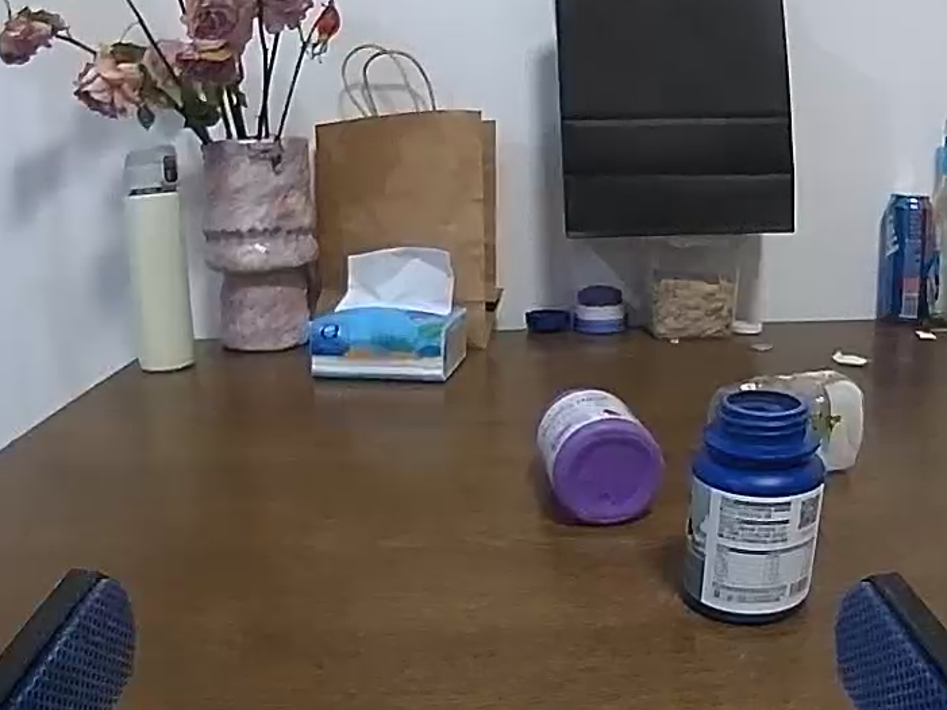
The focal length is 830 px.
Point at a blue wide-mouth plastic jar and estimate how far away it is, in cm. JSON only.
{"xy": [754, 473], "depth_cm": 34.5}
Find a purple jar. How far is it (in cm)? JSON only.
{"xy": [596, 447], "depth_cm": 45.7}
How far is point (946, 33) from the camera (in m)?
0.946
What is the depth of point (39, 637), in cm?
8.5
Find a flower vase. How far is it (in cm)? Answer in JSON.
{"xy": [258, 204], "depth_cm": 88.4}
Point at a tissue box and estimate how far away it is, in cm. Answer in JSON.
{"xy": [355, 338], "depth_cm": 78.7}
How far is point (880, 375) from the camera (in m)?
0.757
